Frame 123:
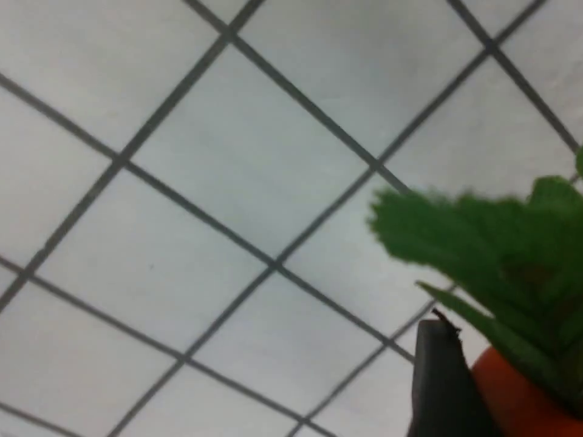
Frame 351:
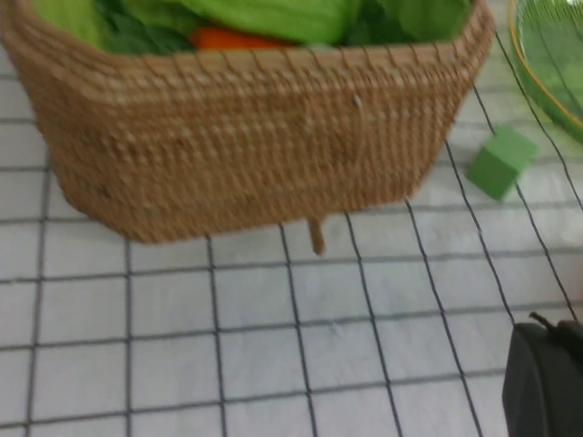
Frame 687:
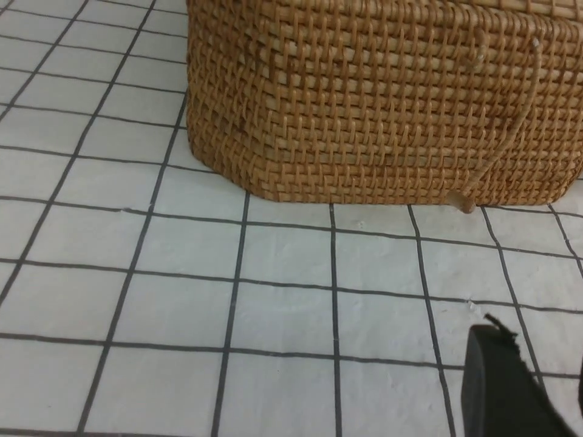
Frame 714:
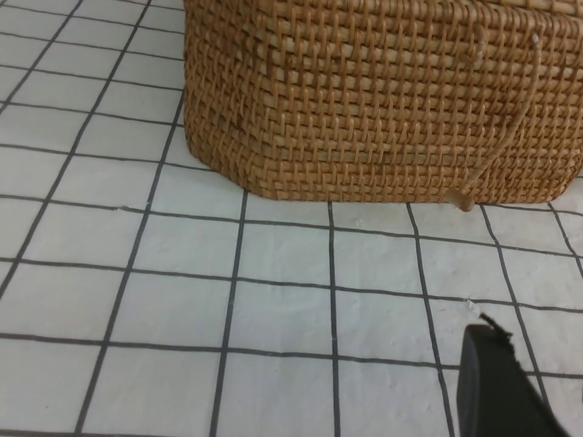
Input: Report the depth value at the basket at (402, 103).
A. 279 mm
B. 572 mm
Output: A. 279 mm
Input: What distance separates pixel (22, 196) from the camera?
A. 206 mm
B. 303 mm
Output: B. 303 mm
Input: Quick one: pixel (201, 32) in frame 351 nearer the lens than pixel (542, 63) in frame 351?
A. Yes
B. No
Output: A. Yes
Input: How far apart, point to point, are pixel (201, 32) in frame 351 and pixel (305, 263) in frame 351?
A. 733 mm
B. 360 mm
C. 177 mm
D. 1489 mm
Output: C. 177 mm
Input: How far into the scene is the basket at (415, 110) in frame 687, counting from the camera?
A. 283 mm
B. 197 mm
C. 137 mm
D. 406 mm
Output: A. 283 mm
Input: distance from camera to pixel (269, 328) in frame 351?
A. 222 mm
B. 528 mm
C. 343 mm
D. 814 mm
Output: C. 343 mm
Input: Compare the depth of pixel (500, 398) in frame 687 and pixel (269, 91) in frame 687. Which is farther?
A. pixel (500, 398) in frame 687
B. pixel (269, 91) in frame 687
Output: B. pixel (269, 91) in frame 687
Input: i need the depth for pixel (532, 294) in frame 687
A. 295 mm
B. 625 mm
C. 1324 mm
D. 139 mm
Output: A. 295 mm
